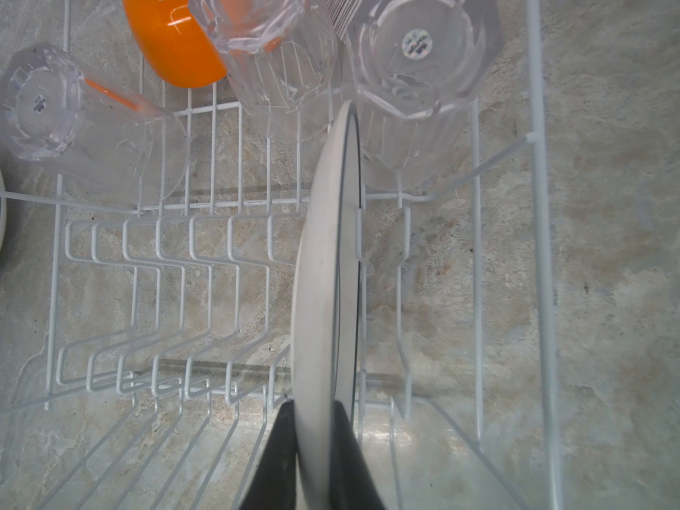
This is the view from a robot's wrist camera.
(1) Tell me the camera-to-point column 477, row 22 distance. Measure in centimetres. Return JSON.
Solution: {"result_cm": 12.9}
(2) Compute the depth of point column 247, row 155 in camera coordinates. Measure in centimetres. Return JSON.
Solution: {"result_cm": 25.7}
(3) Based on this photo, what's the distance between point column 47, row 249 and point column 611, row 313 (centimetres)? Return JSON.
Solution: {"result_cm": 51.5}
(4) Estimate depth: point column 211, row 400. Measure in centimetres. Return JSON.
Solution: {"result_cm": 25.1}
